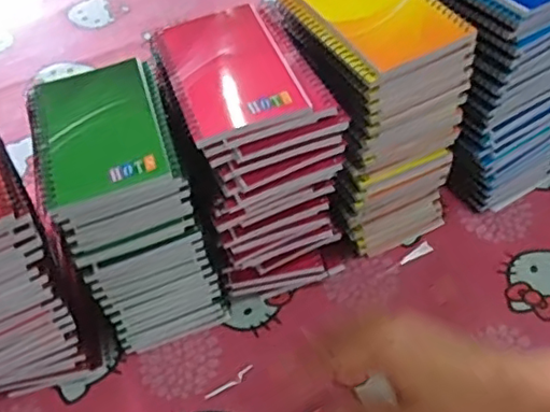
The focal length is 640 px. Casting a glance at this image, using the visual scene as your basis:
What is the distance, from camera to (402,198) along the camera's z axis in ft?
1.834

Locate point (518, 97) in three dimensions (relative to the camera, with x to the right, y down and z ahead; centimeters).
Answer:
(20.0, -8.9, 52.8)

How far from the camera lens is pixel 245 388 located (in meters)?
0.519

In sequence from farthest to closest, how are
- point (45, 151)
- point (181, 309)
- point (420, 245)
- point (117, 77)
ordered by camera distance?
1. point (420, 245)
2. point (181, 309)
3. point (117, 77)
4. point (45, 151)

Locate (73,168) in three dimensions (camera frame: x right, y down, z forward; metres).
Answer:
(-0.132, -0.025, 0.423)

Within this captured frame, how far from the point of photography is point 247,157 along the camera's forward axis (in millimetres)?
430

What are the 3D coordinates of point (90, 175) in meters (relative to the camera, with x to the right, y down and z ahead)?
(-0.120, -0.020, 0.418)

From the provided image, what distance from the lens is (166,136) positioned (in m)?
0.439

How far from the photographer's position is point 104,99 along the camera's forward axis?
464 mm

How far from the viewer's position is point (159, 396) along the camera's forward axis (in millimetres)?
520

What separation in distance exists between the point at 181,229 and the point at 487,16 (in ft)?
0.913

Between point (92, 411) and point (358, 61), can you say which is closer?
point (358, 61)

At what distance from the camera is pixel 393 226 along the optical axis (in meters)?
0.582

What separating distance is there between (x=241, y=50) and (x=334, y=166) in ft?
0.358

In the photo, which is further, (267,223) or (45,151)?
(267,223)

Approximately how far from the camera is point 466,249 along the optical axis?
0.583 m

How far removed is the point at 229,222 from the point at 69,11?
55.8 centimetres

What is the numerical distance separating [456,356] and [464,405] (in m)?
0.025

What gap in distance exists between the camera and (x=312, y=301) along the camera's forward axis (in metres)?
0.568

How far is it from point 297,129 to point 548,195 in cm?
30.9

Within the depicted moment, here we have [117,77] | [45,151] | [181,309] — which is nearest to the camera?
[45,151]

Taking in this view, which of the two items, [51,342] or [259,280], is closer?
[51,342]

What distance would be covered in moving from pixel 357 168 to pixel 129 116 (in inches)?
7.04
